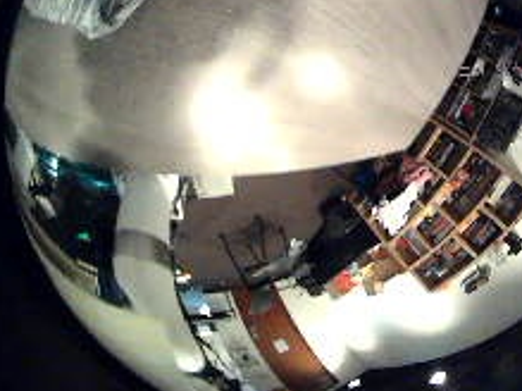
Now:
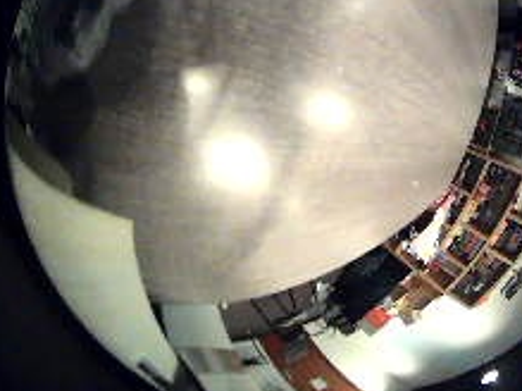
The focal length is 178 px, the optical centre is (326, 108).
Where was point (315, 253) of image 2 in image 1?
[241, 137]
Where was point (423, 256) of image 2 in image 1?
[389, 225]
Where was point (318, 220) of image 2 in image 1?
[240, 95]
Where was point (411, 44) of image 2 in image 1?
out of view
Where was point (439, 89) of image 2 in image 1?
[375, 19]
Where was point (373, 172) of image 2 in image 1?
[292, 68]
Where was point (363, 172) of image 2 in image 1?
[281, 64]
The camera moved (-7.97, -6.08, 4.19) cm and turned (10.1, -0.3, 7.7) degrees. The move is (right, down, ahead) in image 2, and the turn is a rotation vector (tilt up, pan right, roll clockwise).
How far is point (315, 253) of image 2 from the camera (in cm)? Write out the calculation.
Same point in image 1: (241, 137)
Lens distortion: too large to triangulate
Estimated depth ≈ 14.4 cm
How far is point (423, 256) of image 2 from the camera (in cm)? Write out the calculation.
Same point in image 1: (389, 225)
Lens distortion: too large to triangulate
Estimated depth ≈ 89.4 cm
